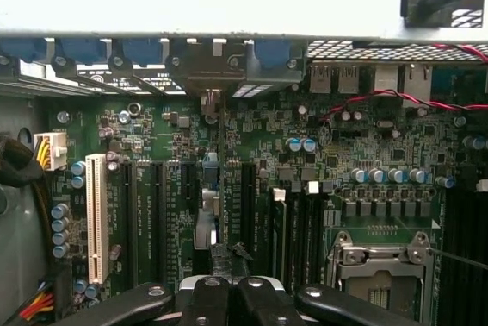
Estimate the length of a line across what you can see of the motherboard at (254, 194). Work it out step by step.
Real span ≈ 27.3 cm
Opposite edges: (52, 192), (444, 196)
Span in pixels = √((444 − 52)² + (196 − 192)²) = 392 px
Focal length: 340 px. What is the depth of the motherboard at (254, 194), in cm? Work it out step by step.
Distance from the camera = focal length × real span ÷ span in pixels = 340 × 27.3 ÷ 392 = 23.7 cm
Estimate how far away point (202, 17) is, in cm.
7.8
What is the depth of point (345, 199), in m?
0.235
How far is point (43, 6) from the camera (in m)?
0.078
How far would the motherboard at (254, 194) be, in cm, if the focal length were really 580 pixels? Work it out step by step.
Distance from the camera = focal length × real span ÷ span in pixels = 580 × 27.3 ÷ 392 = 40.4 cm
